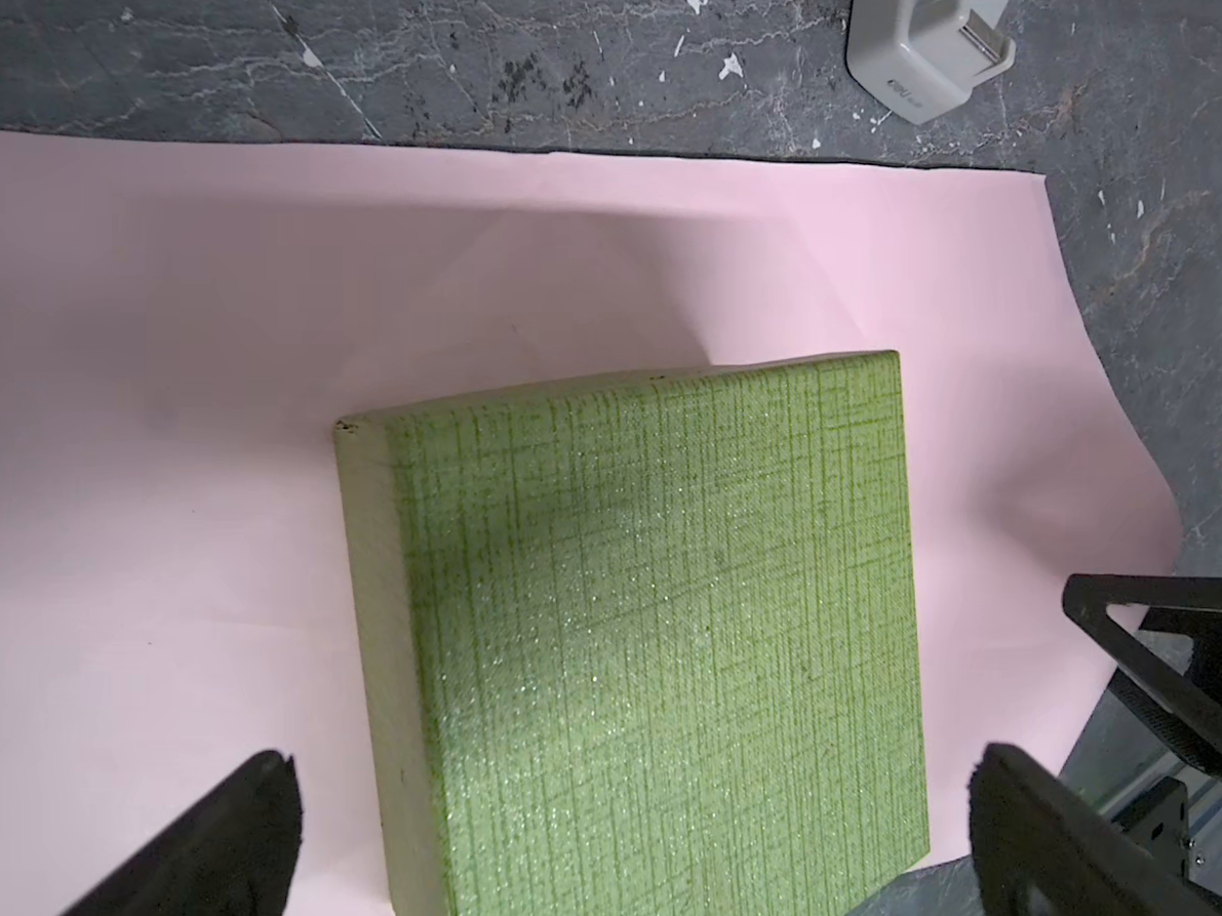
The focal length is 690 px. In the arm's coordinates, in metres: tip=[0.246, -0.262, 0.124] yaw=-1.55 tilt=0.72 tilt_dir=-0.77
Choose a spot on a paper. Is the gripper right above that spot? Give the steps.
Paper: pixel (12, 360)
Going straight down, the gripper lands at: (524, 708)
Offset right in the picture ≈ -0.084 m
Offset up in the picture ≈ 0.061 m
Picture right, in the arm's axes = (cos(yaw), sin(yaw)) = (cos(-1.55), sin(-1.55)) = (0.021, -1.000)
Picture up, in the arm's axes = (-sin(yaw), cos(yaw)) = (1.000, 0.021)
Move = offset right × picture right + offset up × picture up = -0.084 × (0.021, -1.000) + 0.061 × (1.000, 0.021) = (0.059, 0.085) m
Target = tip + move = (0.246, -0.262) + (0.059, 0.085) = (0.305, -0.177) m
Length of the move = √(0.059² + 0.085²) = 0.103 m
Lined up (within 0.02 m)? 0.103 ≥ 0.02, so no
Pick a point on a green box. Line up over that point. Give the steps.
Green box: pixel (634, 548)
Going straight down, the gripper lands at: (524, 708)
Offset right in the picture ≈ 0.024 m
Offset up in the picture ≈ 0.025 m
Picture right, in the arm's axes = (cos(yaw), sin(yaw)) = (cos(-1.55), sin(-1.55)) = (0.021, -1.000)
Picture up, in the arm's axes = (-sin(yaw), cos(yaw)) = (1.000, 0.021)
Move = offset right × picture right + offset up × picture up = 0.024 × (0.021, -1.000) + 0.025 × (1.000, 0.021) = (0.026, -0.023) m
Target = tip + move = (0.246, -0.262) + (0.026, -0.023) = (0.272, -0.285) m
Length of the move = √(0.026² + (-0.023)²) = 0.035 m
Already lined up (within 0.02 m)? 0.035 ≥ 0.02, so no
